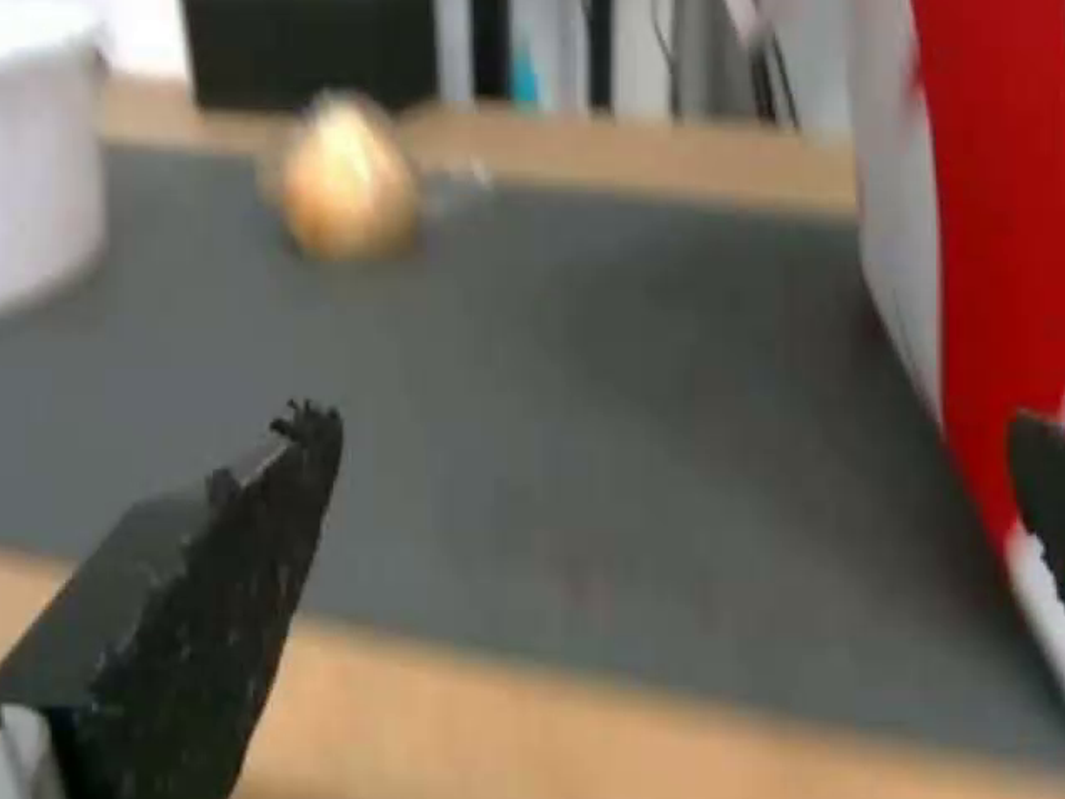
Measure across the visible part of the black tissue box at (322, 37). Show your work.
Actual size ~ 22.6 cm
Edge pixels: (186, 37), (436, 37)
Apparent size = 436 - 186 = 250 px
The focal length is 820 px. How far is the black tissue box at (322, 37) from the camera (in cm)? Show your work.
Depth = focal length * actual size / apparent size = 820 * 22.6 / 250 = 74.1 cm
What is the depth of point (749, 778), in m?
0.21
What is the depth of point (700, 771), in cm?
21.2
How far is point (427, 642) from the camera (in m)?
0.24
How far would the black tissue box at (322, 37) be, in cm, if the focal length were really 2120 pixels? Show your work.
Depth = focal length * actual size / apparent size = 2120 * 22.6 / 250 = 191.6 cm
